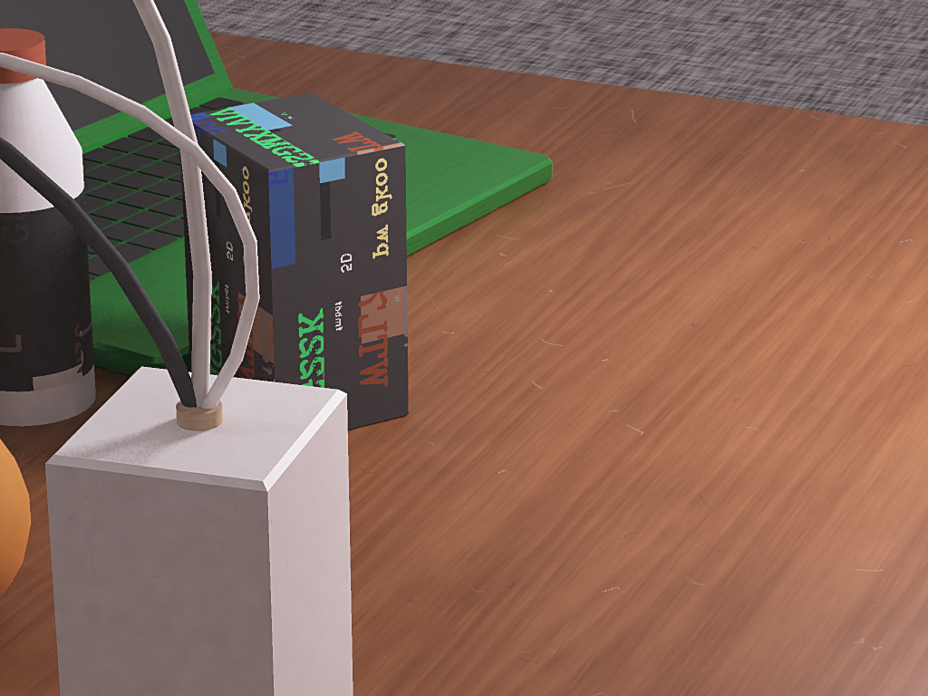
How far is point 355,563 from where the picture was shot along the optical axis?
1.049 m

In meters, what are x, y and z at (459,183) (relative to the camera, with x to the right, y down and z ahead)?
(-0.002, -0.078, 1.383)

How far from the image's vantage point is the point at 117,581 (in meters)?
0.816

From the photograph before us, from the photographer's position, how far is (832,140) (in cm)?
147.8

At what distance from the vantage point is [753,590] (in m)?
1.029

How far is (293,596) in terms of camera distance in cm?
82.2

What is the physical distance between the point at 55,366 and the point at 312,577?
343 millimetres

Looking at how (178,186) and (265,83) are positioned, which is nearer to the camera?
(178,186)

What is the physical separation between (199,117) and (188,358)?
0.108m

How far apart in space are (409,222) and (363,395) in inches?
7.81

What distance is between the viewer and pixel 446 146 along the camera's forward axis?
143.2 centimetres

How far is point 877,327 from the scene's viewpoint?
1251 millimetres

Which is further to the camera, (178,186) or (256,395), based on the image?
(178,186)

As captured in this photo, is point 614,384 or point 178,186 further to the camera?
point 178,186

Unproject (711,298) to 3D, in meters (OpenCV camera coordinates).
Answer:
(0.109, -0.022, 1.282)

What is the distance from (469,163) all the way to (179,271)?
0.190 m

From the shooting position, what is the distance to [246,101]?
1.499 metres

